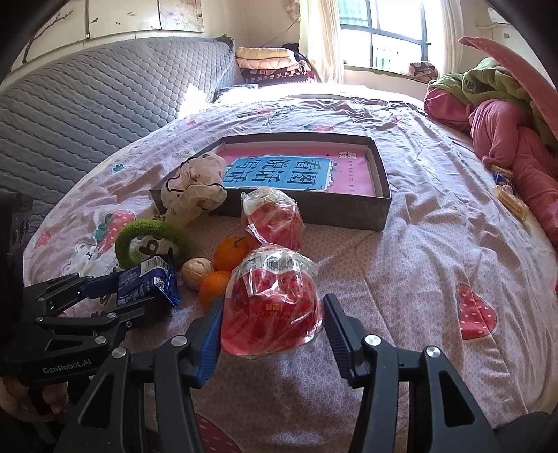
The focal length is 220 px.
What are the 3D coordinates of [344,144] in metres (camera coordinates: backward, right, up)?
(-0.347, 0.123, 0.181)

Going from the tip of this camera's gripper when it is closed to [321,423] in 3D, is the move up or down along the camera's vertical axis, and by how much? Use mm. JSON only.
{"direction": "down", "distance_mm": 74}

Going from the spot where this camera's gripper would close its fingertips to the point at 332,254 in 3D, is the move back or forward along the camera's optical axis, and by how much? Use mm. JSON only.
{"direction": "forward", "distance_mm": 53}

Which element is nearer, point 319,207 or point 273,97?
point 319,207

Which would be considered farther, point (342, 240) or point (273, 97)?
point (273, 97)

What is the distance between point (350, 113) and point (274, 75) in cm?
144.6

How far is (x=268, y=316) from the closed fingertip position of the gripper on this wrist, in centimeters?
3.9

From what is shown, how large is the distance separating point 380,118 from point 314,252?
578 millimetres

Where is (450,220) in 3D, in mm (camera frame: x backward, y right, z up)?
(-203, 217, 29)

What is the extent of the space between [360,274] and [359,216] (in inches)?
2.32

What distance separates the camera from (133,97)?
1.984 ft

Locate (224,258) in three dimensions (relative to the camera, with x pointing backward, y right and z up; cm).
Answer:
(-17.5, -4.3, -1.2)

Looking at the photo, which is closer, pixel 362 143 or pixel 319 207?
pixel 319 207

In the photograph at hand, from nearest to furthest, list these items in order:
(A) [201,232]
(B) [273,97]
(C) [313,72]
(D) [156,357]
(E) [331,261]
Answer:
1. (D) [156,357]
2. (E) [331,261]
3. (A) [201,232]
4. (B) [273,97]
5. (C) [313,72]

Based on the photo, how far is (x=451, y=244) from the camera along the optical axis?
176 mm

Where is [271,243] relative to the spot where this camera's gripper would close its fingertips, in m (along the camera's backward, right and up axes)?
(-0.017, -0.005, 0.037)

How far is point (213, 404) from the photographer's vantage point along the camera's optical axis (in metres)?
0.109

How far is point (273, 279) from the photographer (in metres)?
0.099

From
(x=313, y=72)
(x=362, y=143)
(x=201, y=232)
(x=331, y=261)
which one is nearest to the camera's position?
(x=331, y=261)

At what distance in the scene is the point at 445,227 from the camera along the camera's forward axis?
198 mm

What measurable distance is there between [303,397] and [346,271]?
10.5 cm

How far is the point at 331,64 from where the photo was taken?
1781mm

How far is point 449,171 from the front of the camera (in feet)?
0.957

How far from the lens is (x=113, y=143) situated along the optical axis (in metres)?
0.583

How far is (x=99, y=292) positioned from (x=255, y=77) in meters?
2.054

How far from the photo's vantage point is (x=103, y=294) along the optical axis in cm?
15.0

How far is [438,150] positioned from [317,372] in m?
0.514
